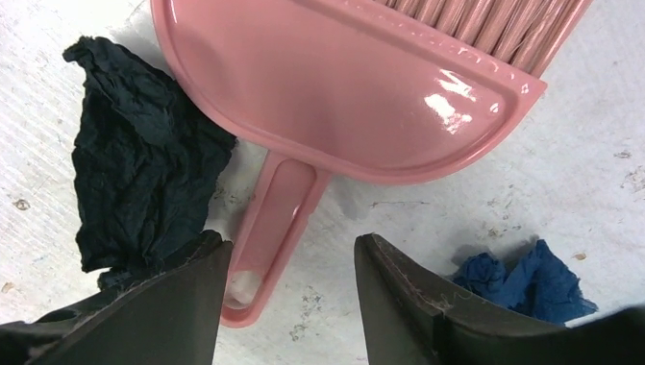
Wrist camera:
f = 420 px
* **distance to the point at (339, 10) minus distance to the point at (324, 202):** -0.039 m
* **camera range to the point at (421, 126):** 0.135 m
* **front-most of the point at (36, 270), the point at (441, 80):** the point at (441, 80)
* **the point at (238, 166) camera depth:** 0.146 m
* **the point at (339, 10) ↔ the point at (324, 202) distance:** 0.068 m
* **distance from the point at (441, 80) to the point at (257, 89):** 0.056 m
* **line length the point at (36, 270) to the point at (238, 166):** 0.097 m
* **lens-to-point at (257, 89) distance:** 0.127 m
